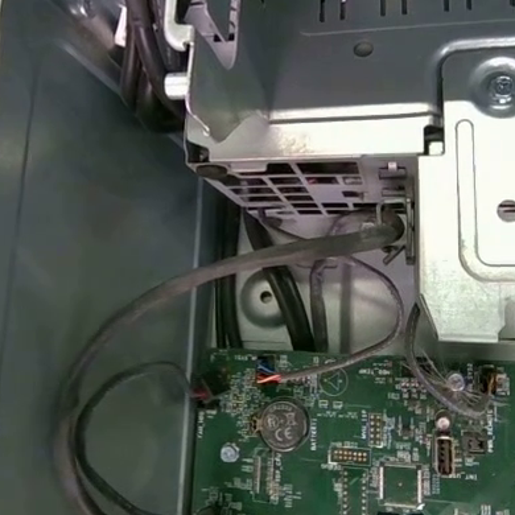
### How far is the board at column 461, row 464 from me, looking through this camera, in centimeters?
approx. 20.5 centimeters

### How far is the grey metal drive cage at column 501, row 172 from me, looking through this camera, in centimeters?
approx. 13.1 centimeters

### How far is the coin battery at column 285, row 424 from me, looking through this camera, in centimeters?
approx. 21.9 centimeters

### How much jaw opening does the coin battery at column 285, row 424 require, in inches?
approx. 0.9 inches

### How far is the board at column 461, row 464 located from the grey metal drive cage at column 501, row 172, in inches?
approx. 5.2 inches

